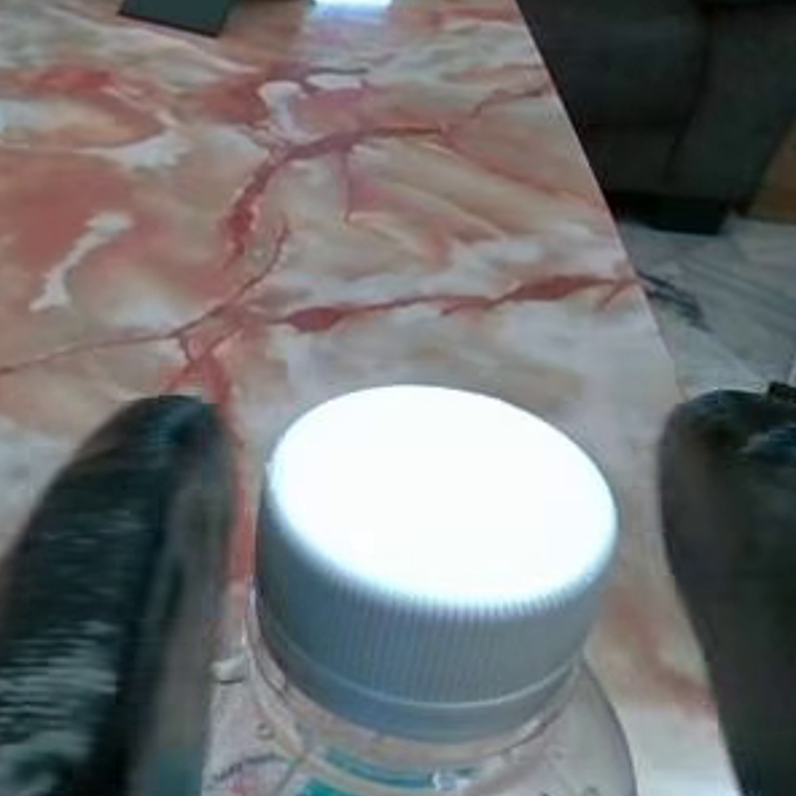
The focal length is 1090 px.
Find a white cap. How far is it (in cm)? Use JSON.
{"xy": [434, 523], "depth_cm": 8.6}
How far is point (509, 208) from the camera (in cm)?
43.3
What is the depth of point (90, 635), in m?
0.06
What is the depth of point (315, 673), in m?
0.09
